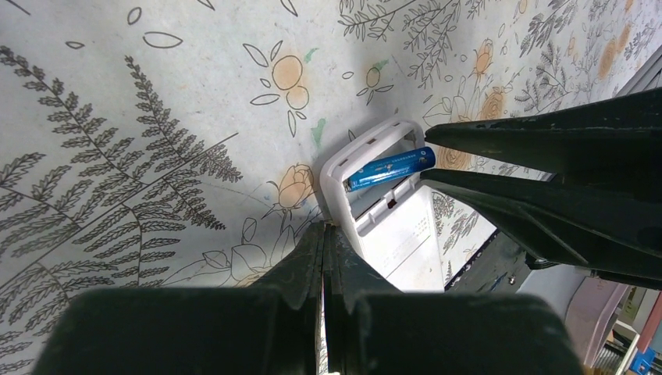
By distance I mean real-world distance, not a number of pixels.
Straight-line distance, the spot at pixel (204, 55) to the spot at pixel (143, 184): 4.3 cm.
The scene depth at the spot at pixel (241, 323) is 3.2 cm.
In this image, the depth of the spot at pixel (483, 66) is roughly 19.7 cm.
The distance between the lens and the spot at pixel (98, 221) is 9.6 cm.
